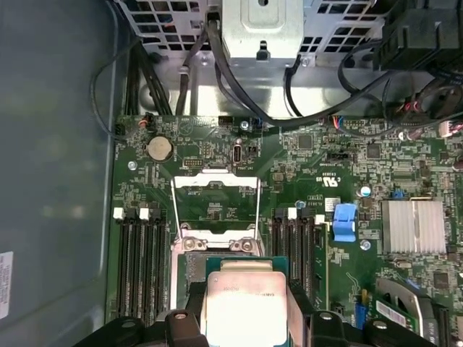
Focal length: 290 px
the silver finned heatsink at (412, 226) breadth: 4.5 centimeters
